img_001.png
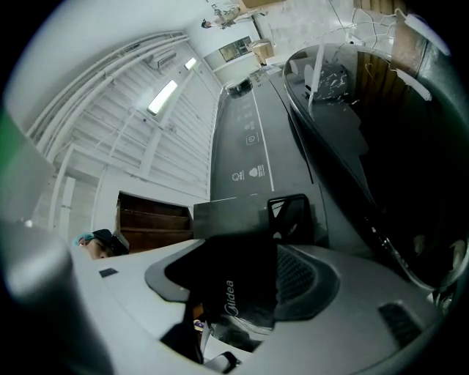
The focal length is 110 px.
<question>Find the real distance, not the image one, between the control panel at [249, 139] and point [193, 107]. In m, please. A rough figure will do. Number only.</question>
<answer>3.7</answer>
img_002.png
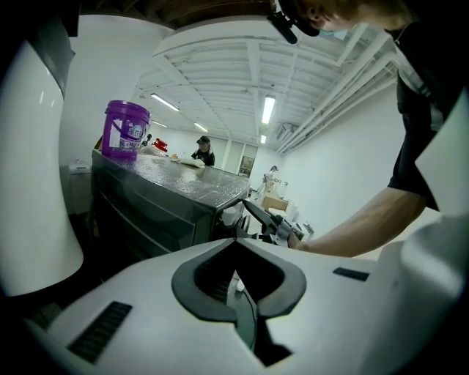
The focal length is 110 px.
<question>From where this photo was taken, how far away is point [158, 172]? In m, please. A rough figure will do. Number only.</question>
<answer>0.2</answer>
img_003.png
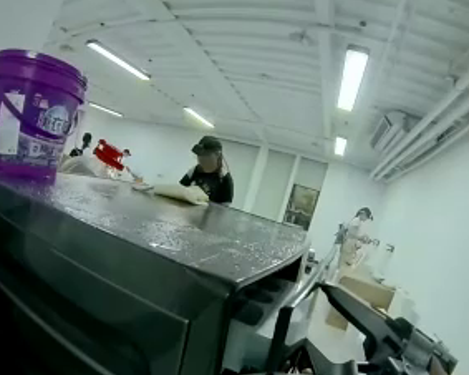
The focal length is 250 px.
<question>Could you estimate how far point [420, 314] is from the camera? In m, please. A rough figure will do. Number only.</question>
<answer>1.8</answer>
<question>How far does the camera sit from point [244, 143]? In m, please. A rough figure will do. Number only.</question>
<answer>5.0</answer>
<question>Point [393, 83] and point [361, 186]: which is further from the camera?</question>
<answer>point [361, 186]</answer>
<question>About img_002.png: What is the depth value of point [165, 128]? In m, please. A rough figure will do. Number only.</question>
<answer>4.5</answer>
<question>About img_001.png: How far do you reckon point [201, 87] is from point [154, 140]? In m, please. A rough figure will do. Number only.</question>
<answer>3.3</answer>
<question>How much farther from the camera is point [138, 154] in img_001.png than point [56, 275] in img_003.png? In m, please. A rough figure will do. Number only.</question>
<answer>1.2</answer>
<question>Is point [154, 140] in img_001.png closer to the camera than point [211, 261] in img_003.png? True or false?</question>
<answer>false</answer>
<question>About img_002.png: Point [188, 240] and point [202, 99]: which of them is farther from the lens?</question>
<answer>point [202, 99]</answer>
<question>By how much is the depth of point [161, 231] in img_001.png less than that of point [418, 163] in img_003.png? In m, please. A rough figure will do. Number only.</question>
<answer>2.1</answer>
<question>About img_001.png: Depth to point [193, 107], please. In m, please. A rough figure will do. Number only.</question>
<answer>2.8</answer>
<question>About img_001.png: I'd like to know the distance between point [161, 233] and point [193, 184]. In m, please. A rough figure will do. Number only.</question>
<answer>1.4</answer>
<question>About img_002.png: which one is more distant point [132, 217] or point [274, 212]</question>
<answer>point [274, 212]</answer>
